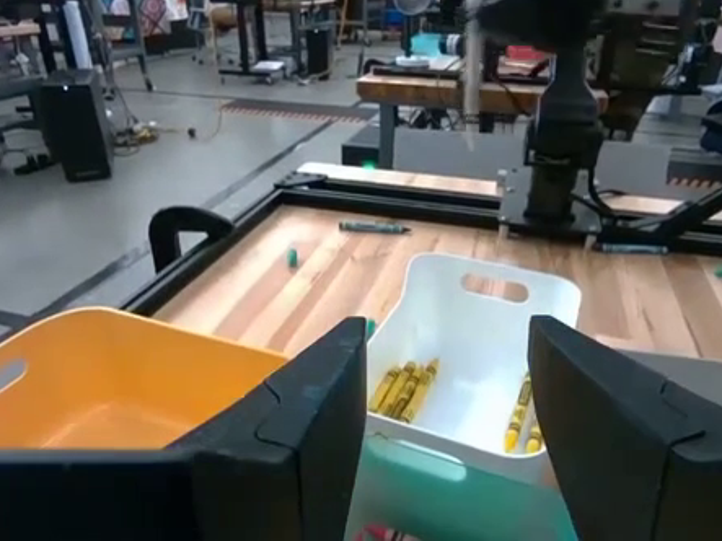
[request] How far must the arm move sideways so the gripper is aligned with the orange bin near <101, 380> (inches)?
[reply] The left-right offset of the orange bin near <101, 380> with respect to the end effector is 9.1 inches left.
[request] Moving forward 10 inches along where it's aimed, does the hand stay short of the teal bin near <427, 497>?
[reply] no
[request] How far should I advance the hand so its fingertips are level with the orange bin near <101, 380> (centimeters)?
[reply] Only counting the approach direction, the orange bin near <101, 380> is forward of the fingertip plane by 22.8 centimeters.
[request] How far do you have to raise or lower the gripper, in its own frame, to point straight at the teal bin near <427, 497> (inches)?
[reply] The gripper's vertical error to the teal bin near <427, 497>, expressed in its own frame, is 6.9 inches down.
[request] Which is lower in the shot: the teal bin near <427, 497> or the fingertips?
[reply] In the shot, the teal bin near <427, 497> appears lower than the fingertips.
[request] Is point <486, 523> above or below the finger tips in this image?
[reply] Point <486, 523> appears below the finger tips in the image.
